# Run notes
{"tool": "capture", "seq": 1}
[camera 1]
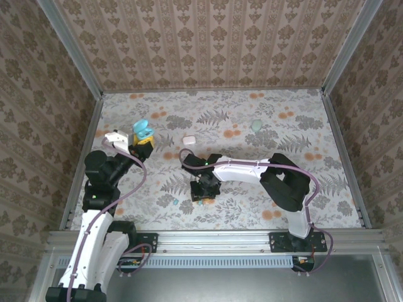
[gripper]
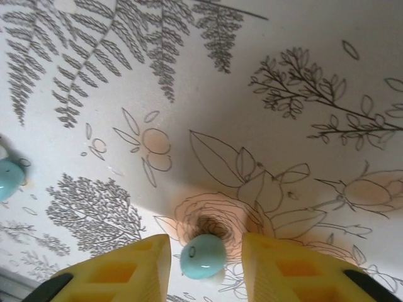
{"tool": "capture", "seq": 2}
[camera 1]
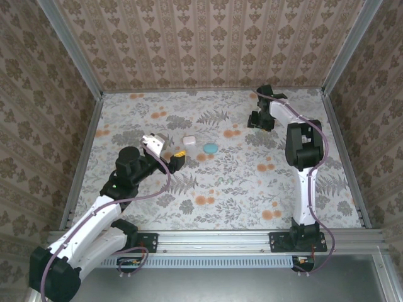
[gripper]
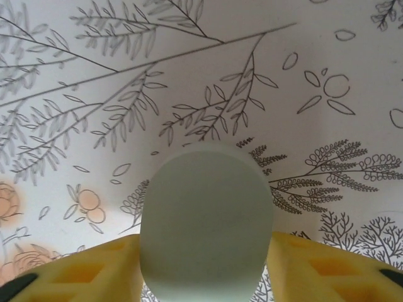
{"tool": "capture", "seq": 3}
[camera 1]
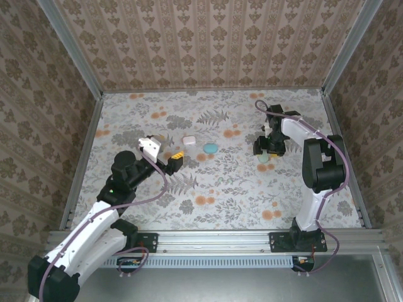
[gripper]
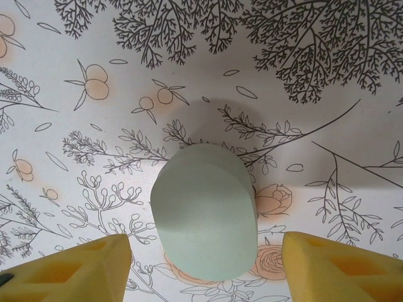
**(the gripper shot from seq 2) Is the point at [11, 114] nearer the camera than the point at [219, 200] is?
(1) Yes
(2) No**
2

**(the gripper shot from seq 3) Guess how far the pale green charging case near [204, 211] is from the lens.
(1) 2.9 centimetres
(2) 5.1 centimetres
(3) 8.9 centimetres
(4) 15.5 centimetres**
3

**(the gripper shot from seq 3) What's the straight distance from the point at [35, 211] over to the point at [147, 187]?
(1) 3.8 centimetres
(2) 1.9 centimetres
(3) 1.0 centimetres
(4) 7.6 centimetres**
4

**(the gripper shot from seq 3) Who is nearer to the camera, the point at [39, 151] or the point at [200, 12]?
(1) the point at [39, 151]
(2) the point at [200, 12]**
2

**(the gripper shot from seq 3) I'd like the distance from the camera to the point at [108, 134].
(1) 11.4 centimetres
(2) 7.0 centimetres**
1

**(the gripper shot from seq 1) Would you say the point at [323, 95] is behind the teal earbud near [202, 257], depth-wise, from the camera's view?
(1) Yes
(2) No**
2

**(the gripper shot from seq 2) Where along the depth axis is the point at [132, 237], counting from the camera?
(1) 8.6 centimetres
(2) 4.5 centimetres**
1

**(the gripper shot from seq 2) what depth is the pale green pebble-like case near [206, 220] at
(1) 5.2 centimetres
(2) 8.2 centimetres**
2

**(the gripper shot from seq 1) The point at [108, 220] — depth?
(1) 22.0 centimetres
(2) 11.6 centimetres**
2

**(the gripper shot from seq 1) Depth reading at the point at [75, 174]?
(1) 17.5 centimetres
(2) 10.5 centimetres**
2

